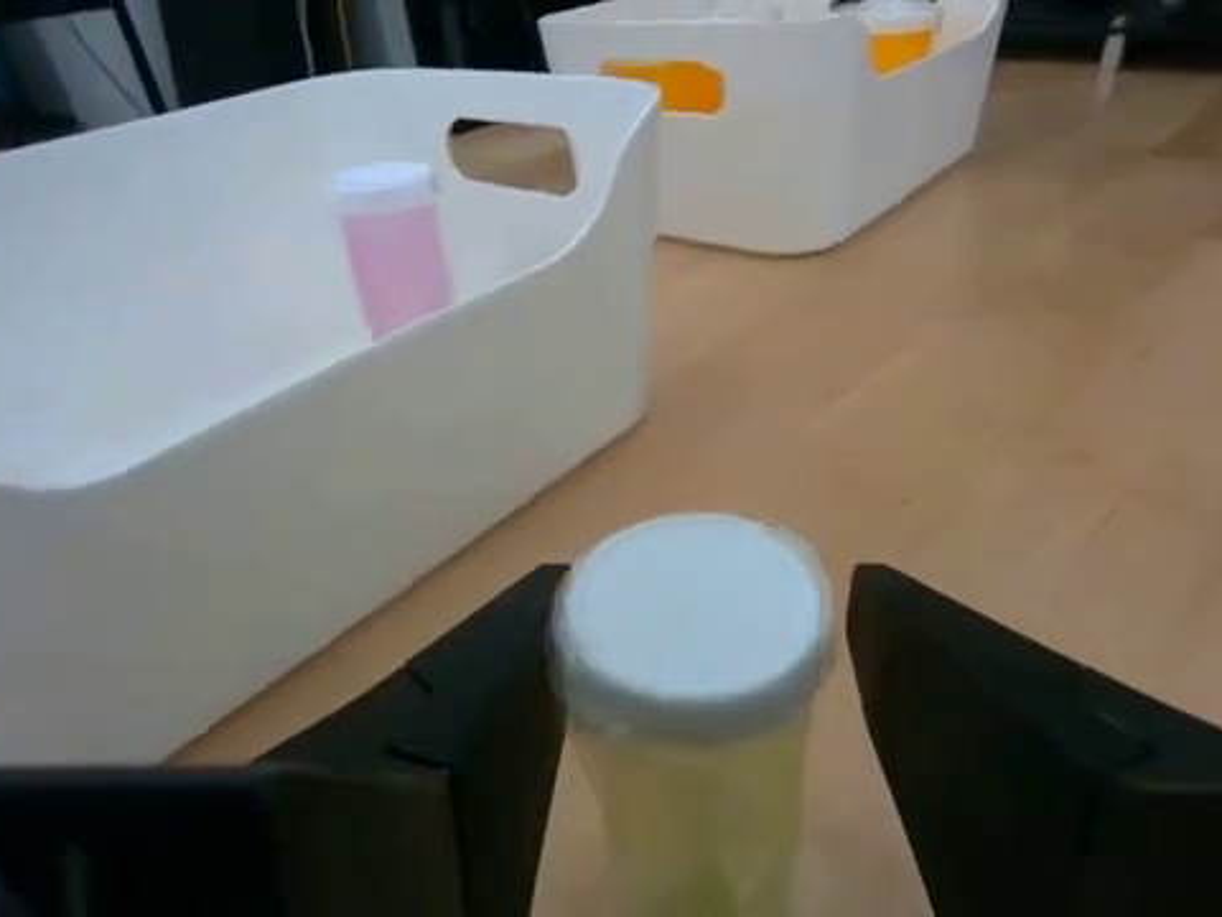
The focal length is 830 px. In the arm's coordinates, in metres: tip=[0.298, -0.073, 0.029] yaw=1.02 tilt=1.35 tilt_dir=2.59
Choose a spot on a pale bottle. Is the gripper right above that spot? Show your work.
Pale bottle: at (691, 668)
Spot straight below the gripper: (690, 788)
Error right in the image ~ -0.003 m
Error up in the image ~ -0.028 m (measured in the arm's xy plane; from this camera angle, the point appears above the landing spot)
Image right, in the arm's axes = (cos(yaw), sin(yaw)) = (cos(1.02), sin(1.02)) = (0.523, 0.852)
Image up, in the arm's axes = (-sin(yaw), cos(yaw)) = (-0.852, 0.523)
Move = error right * image right + error up * image up = -0.003 * (0.523, 0.852) + (-0.028) * (-0.852, 0.523) = (0.022, -0.017) m
Target = tip + move = (0.298, -0.073) + (0.022, -0.017) = (0.320, -0.090) m
Length of the move = sqrt(0.022**2 + (-0.017)**2) = 0.028 m
Lined up (within 0.02 m)? 0.028 >= 0.02, so no
